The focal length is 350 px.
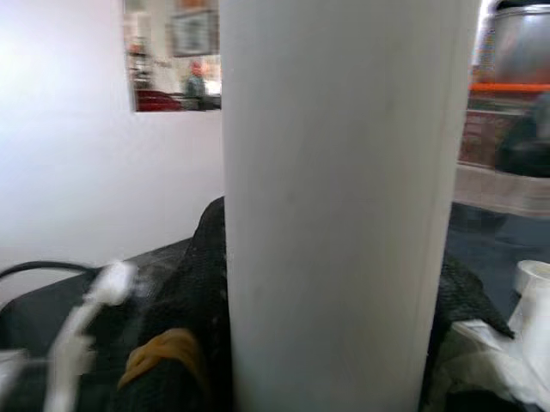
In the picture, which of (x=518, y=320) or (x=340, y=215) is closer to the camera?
(x=340, y=215)

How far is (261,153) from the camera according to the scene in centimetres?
5.7

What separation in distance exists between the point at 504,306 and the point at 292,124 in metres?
0.46

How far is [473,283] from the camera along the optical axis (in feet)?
0.22

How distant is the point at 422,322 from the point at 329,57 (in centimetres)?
4.6

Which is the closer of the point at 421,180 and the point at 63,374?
the point at 421,180

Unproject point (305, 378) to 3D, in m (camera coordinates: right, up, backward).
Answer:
(0.004, -0.028, -0.055)

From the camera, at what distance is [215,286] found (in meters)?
0.06

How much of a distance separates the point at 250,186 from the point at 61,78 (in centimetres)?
93.5

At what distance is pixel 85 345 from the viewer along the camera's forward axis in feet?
0.59

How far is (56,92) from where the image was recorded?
0.79 meters

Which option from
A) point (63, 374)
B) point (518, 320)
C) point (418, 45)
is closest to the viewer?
point (418, 45)

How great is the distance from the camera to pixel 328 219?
0.06 meters

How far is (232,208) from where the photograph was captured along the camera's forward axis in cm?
5.8

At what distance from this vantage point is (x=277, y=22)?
53 mm

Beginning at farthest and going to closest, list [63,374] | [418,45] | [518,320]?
1. [518,320]
2. [63,374]
3. [418,45]

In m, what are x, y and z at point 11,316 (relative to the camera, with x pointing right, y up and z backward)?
(-0.285, -0.121, -0.363)

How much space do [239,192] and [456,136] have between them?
39 mm

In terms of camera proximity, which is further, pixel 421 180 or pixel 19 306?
pixel 19 306

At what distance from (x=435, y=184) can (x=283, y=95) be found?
0.03m

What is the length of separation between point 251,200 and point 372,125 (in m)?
0.02

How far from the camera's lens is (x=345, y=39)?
2.05 inches

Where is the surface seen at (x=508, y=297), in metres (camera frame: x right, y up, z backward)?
(0.285, -0.118, -0.428)
